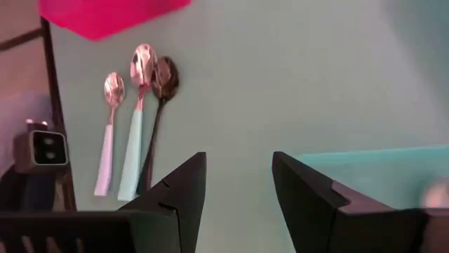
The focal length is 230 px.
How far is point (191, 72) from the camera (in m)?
0.292
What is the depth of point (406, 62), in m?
0.247
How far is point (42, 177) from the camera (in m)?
0.286
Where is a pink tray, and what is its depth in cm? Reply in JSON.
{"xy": [95, 18], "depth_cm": 28.4}
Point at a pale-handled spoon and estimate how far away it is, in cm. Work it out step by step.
Pixel: (144, 60)
Edge pixels: (122, 199), (146, 44)
Size in pixels = √((146 − 122)² + (199 − 44)²) = 157 px
True size ≈ 19.3 cm
Depth = focal length × true size ÷ size in pixels = 230 × 19.3 ÷ 157 = 28.3 cm
